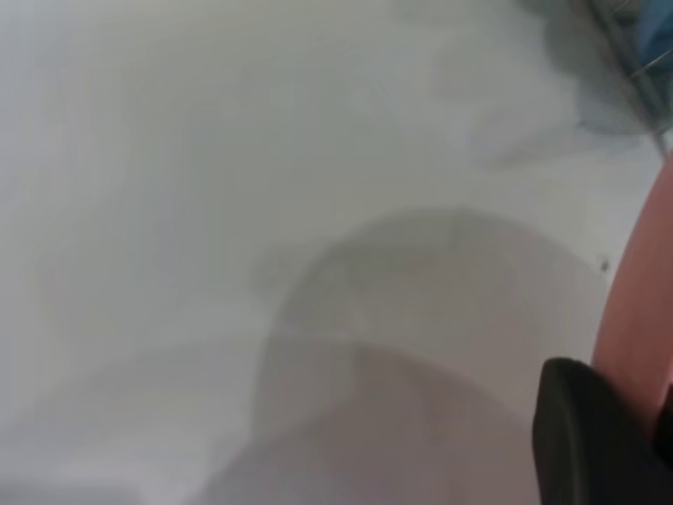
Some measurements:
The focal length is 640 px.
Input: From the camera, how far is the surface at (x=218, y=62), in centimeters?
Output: Close to 23.9 cm.
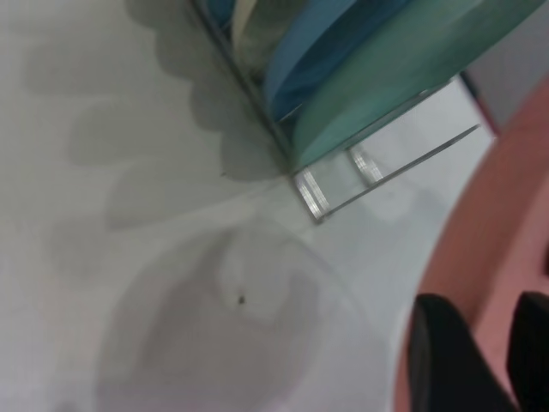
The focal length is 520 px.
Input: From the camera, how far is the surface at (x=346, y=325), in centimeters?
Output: Close to 33.9 cm.
